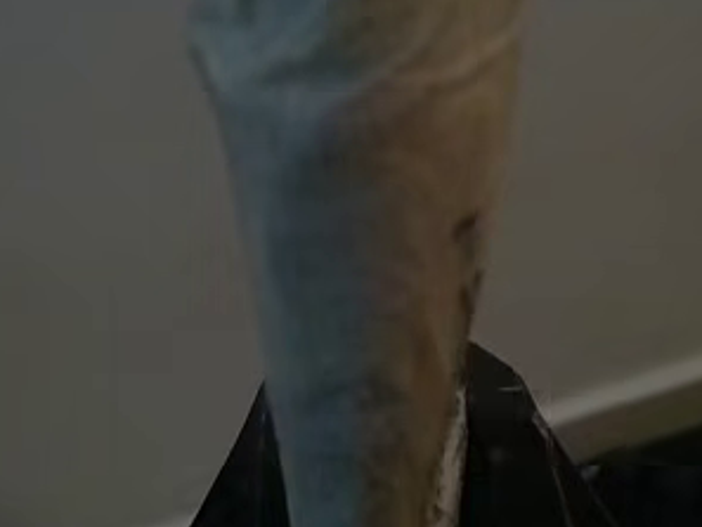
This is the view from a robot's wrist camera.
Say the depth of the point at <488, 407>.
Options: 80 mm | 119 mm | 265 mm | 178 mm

80 mm

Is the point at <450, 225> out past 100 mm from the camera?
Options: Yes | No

No

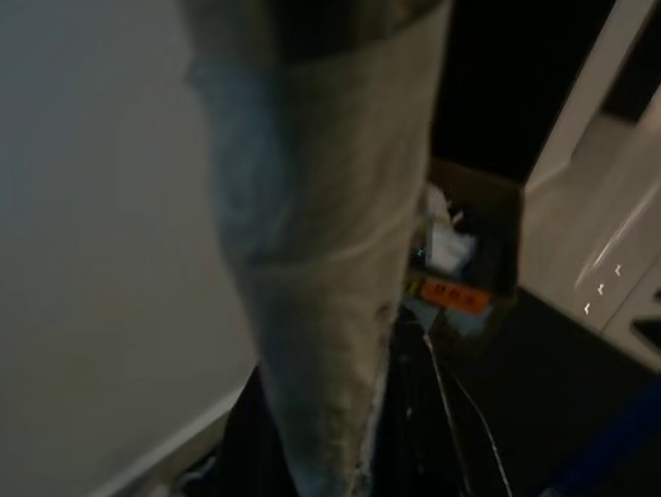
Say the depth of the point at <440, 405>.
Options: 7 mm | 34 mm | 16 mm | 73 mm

73 mm

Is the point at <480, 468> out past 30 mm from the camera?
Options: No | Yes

Yes

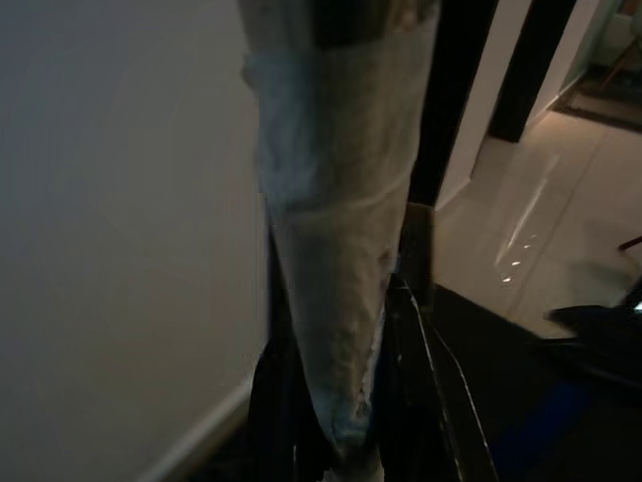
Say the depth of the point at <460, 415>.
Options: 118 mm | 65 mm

65 mm

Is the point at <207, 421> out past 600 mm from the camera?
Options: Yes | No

Yes

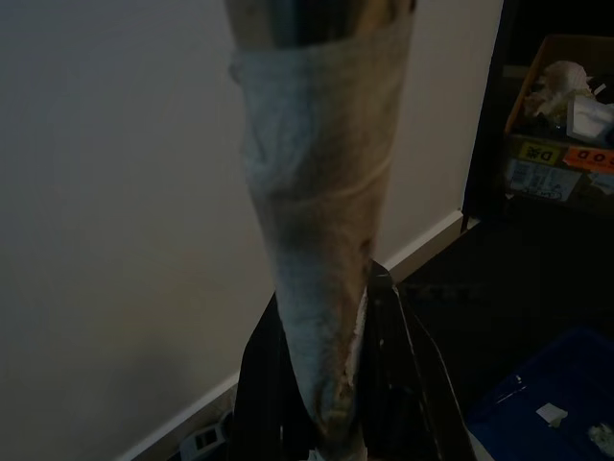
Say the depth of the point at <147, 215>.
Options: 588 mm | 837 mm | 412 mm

412 mm

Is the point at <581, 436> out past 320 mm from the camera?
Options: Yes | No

Yes

